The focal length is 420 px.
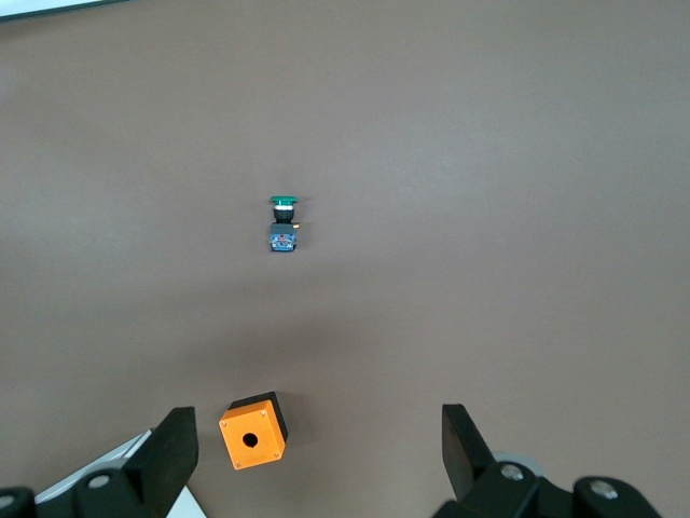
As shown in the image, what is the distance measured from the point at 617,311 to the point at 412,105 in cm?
43.2

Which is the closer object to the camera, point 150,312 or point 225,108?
point 225,108

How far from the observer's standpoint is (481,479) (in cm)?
10.6

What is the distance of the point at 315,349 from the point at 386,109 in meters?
0.370

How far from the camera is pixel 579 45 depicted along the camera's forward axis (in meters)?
0.577

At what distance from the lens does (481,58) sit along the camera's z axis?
584mm

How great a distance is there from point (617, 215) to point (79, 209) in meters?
0.801

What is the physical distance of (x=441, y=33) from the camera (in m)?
0.581

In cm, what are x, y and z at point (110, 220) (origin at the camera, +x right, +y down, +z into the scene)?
(-35.9, -6.1, 62.8)

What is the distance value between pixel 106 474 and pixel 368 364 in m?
0.553

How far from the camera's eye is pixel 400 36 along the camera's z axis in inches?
22.96

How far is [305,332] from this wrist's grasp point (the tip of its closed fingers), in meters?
0.481

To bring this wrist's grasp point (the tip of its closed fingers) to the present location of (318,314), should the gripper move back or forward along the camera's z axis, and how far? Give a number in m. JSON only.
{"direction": "forward", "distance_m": 0.471}

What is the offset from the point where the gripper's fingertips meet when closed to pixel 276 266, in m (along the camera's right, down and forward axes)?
(-0.096, -0.052, 0.465)

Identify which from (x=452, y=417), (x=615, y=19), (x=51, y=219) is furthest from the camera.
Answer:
(x=51, y=219)

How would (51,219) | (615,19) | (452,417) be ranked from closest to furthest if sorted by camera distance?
(452,417) < (615,19) < (51,219)

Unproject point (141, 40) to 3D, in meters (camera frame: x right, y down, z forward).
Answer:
(-0.296, -0.317, 0.596)

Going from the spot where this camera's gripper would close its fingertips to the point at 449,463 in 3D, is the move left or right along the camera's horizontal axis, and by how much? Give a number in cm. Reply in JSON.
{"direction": "right", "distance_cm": 4.6}

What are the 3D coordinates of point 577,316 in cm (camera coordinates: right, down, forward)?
(34.6, 8.4, 62.3)

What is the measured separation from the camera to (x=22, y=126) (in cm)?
61.6

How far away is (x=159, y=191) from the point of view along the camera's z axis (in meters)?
0.621

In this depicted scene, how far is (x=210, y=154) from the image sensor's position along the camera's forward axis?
61.2cm

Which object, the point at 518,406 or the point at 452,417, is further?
the point at 518,406

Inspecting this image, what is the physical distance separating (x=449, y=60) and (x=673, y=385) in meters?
0.592

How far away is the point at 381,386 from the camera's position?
64.5 centimetres

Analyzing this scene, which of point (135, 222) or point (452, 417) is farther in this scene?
point (135, 222)

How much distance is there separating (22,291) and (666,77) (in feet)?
3.293
